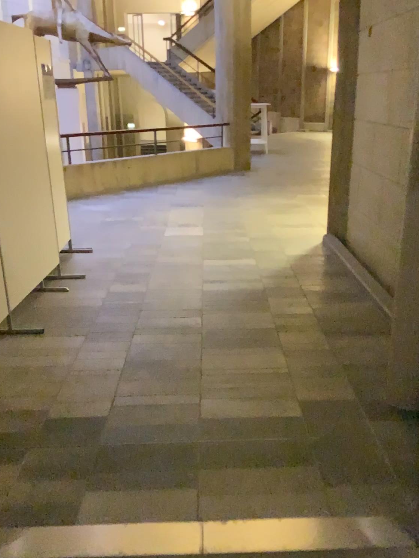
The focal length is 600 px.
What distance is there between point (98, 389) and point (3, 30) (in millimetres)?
2407

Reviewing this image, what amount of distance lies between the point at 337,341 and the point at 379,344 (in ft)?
0.83

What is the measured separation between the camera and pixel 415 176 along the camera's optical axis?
2593mm

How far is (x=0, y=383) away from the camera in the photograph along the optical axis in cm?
325

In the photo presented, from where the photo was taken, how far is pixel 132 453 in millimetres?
2580

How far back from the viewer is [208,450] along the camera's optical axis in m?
2.59

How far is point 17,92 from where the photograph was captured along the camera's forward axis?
13.7ft

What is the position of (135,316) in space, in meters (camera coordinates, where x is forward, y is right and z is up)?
(4.19, -0.52, -0.26)

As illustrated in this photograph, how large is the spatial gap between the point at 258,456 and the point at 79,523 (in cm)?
80

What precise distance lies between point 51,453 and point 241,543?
98cm

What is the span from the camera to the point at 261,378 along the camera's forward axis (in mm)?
3255

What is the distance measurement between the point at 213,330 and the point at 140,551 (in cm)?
201

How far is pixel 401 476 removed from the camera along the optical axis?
92.7 inches

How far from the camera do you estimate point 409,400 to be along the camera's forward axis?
9.42ft

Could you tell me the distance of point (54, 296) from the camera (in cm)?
461

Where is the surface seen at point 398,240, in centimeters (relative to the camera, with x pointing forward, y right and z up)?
(271, 86, 17)

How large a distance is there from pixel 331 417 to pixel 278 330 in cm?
111

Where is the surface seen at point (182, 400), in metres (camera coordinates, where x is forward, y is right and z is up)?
(3.04, -0.14, -0.62)
